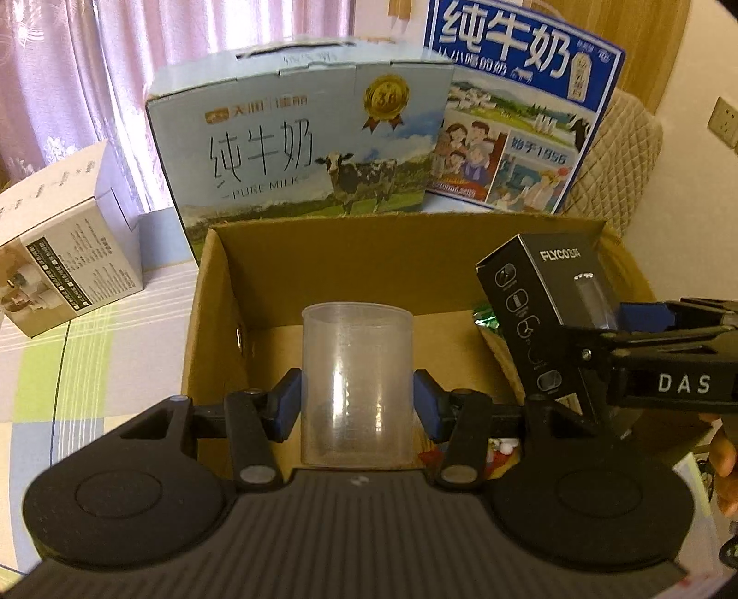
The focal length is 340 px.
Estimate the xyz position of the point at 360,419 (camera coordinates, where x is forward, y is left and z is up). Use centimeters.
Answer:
(12.6, 0.0, -4.8)

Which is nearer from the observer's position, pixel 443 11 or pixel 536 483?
pixel 536 483

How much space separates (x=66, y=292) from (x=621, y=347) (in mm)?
439

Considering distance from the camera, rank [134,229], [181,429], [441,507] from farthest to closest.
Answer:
[134,229], [181,429], [441,507]

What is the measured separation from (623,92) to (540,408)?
68.1cm

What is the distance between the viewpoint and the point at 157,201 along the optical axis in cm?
119.0

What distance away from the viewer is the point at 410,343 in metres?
0.15

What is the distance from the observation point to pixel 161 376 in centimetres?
27.2

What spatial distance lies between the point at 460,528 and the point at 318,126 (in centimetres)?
29.4

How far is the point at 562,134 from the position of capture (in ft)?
1.07

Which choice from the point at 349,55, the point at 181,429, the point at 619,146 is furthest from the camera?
the point at 619,146

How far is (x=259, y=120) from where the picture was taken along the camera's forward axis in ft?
0.79

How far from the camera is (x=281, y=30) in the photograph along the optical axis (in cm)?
86.4

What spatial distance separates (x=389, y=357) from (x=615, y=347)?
9.4cm

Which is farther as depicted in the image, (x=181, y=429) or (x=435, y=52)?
(x=435, y=52)

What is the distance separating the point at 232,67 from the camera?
0.22m

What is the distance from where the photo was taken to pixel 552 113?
311 millimetres

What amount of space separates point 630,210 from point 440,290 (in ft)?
2.36

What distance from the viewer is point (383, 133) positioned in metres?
0.30

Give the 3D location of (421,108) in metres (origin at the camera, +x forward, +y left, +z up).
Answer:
(0.295, -0.059, 0.179)

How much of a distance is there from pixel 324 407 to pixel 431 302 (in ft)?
0.67

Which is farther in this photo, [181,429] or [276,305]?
[276,305]

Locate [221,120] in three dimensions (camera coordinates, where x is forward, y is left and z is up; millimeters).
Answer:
(226, 107, 134)
